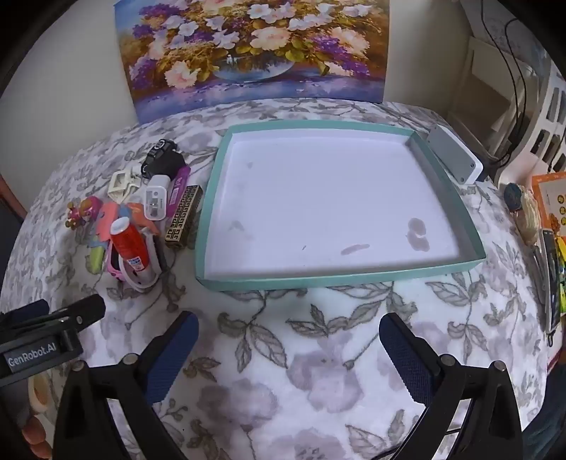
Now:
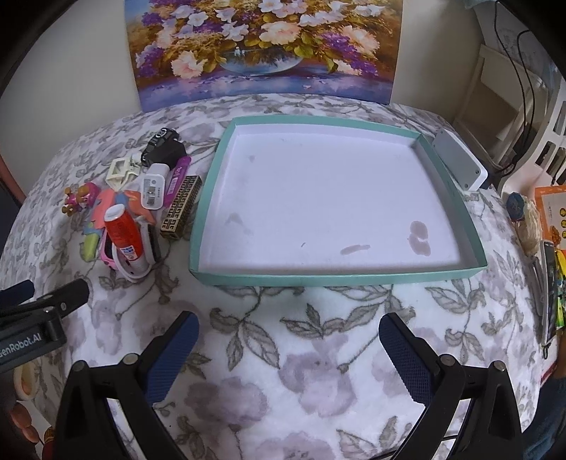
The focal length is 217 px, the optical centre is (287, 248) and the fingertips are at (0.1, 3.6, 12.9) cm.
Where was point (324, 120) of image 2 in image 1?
[319, 124]
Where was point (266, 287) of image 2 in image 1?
[270, 290]
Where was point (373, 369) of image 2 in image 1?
[378, 363]
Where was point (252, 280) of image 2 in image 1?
[257, 284]
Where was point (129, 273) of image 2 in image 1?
[136, 283]
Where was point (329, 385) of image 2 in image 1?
[336, 381]
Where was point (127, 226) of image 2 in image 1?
[133, 238]
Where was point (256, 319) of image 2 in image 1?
[262, 322]
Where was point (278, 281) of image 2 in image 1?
[282, 283]
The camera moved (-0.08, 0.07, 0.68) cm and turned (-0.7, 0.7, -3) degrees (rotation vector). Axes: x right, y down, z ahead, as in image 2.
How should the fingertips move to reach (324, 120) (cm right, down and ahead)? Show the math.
Same point in image 1: (319, 124)
Lens distortion: too large to triangulate
Depth ≈ 26.9 cm
Right of the camera ≈ 5.4 cm
Down from the camera ≈ -18.3 cm
Offset = (right, down, depth) - fingertips = (5.4, -18.3, 26.9) - (0.1, 3.6, 12.9) = (5.3, -21.9, 14.0) cm
Would the fingertips close on that exact spot? no
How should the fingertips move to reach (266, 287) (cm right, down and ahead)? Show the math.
Same point in image 1: (270, 290)
Lens distortion: small
Without the rotation = (270, 290) rotated by (0.7, -0.7, 3) degrees = (265, 286)
Shift in x = 265 - 266 = -1 px, too small to triangulate
Depth ≈ 18.4 cm
Right of the camera = (x - centre x) * depth / focal length = (266 - 287) * 18.4 / 217 = -1.8 cm
Down from the camera = (y - centre y) * depth / focal length = (287 - 248) * 18.4 / 217 = 3.3 cm
Offset = (right, down, depth) - fingertips = (-1.8, 3.3, 18.4) - (0.1, 3.6, 12.9) = (-1.9, -0.3, 5.5) cm
Would the fingertips close on that exact spot? no
